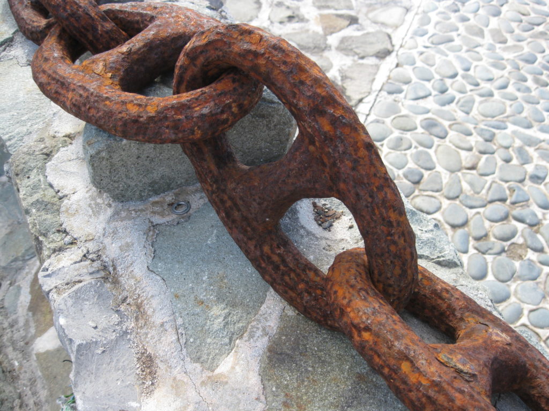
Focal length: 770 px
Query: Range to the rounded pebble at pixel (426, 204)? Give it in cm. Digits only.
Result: 170.7
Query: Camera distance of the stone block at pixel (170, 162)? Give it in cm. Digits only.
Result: 123.8
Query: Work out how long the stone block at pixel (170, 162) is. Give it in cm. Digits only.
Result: 33.5
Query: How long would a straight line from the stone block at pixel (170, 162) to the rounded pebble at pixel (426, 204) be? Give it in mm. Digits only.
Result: 691
